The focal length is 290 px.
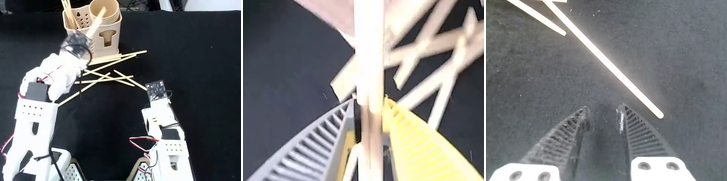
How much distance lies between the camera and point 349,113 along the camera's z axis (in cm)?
11.5

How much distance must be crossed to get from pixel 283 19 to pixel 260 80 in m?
0.079

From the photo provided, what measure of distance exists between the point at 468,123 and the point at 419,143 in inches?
6.98

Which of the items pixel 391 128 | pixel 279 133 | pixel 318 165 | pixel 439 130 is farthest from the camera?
pixel 279 133

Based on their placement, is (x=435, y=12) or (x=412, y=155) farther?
(x=435, y=12)

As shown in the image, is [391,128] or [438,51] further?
[438,51]

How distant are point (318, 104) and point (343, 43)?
0.071m

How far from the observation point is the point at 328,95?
1.047ft

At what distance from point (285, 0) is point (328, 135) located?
0.305 metres

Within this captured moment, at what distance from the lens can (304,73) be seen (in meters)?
0.336

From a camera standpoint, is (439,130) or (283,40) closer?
(439,130)

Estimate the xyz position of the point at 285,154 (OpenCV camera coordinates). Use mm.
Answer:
(-24, 19, 95)

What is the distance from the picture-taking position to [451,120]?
26.8cm

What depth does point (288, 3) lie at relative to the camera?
0.365 m

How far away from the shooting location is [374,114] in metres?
0.126

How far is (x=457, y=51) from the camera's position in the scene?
0.911 ft

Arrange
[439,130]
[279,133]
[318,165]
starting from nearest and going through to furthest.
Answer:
[318,165], [439,130], [279,133]

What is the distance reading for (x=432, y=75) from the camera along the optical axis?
28.2 centimetres

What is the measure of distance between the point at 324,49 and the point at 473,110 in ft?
0.563

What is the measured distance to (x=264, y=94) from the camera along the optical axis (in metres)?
0.350

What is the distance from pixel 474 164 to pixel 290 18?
0.259 metres

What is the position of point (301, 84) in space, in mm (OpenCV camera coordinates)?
(-69, -7, 334)

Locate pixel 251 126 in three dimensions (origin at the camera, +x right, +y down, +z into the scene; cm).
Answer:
(-12.6, 4.0, 34.7)
